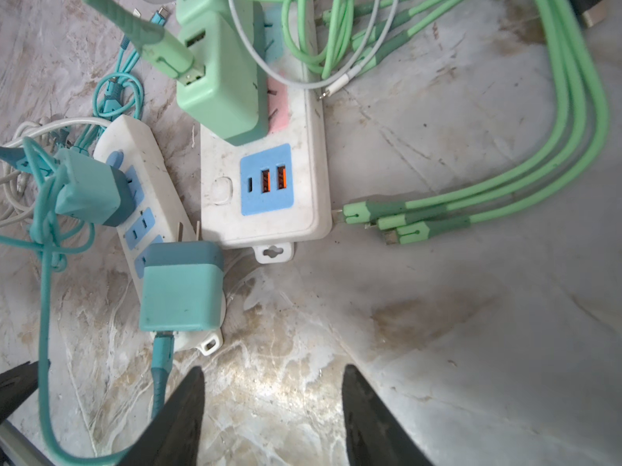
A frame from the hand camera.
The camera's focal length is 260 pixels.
Does the teal plug at column 183, row 271 appear on the right-hand side relative to the gripper? Yes or no?
no
The short power strip at column 264, row 180: how far in front of the fingers, along the direction the hand points?
The gripper's remaining advance to be level with the short power strip at column 264, row 180 is 8.4 centimetres.
For a straight-on approach to the short power strip at column 264, row 180, what lateral and vertical repositioning does the gripper need first?
Getting the TCP in line with the short power strip at column 264, row 180 takes 0.6 centimetres to the left and 4.5 centimetres up.
